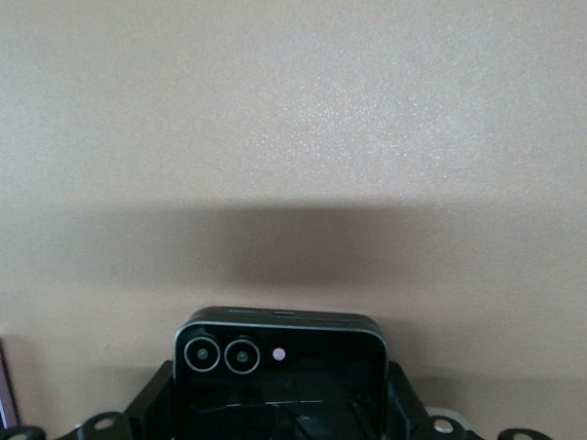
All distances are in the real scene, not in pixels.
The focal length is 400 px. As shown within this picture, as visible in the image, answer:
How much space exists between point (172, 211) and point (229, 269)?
30 mm

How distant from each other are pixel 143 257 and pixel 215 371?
5.0 cm

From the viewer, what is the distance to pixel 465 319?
139 millimetres

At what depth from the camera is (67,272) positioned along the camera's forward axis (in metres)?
0.155

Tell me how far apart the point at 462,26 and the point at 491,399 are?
131mm

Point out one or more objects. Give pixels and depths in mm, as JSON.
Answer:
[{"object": "small black phone", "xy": [281, 385], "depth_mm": 132}]

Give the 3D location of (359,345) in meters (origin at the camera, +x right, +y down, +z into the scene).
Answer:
(0.022, 0.042, 0.130)

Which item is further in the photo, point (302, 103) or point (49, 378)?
point (49, 378)

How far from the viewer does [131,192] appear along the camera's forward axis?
148 mm

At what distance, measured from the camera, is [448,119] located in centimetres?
13.3

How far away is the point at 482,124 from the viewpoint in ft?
0.432

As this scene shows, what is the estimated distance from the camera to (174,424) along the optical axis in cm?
13.5

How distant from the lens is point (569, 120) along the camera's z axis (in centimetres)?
12.8

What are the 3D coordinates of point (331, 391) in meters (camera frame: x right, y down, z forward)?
(0.013, 0.057, 0.131)

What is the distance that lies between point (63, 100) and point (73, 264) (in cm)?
6.1

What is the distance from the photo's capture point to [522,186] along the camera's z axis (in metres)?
0.132

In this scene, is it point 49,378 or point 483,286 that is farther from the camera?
point 49,378
